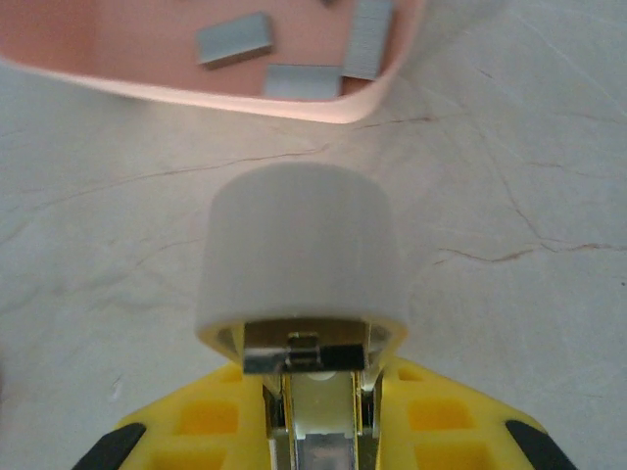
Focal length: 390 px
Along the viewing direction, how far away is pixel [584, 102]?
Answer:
4.8 in
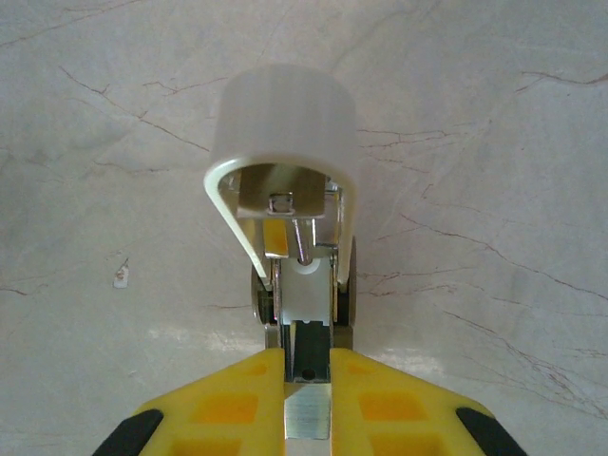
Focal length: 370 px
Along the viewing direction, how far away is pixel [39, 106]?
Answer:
4.7 in
